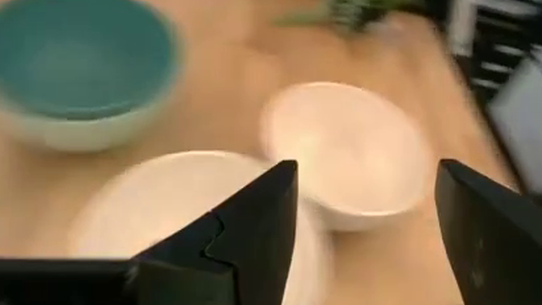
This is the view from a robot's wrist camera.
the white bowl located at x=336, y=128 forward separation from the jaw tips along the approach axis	305mm
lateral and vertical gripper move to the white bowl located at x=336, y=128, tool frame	1mm right; 121mm down
